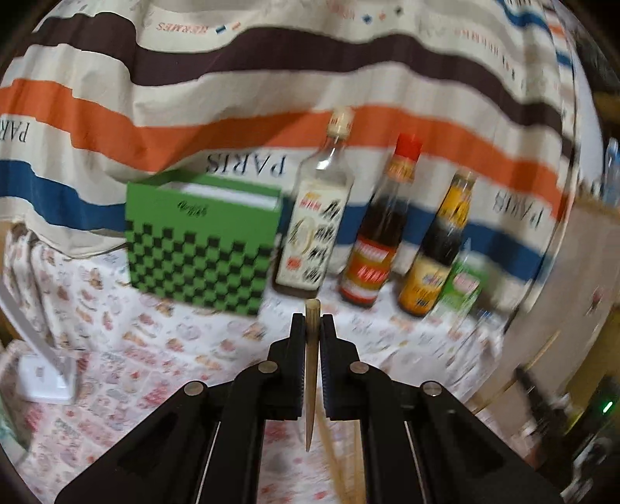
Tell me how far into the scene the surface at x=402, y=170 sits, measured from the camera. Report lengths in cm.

28.6 cm

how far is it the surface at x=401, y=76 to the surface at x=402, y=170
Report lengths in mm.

142 mm

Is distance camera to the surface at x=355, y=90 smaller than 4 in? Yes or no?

No

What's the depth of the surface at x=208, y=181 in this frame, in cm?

32.8 cm

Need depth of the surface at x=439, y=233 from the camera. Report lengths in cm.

31.8 cm

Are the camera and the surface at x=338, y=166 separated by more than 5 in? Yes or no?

Yes

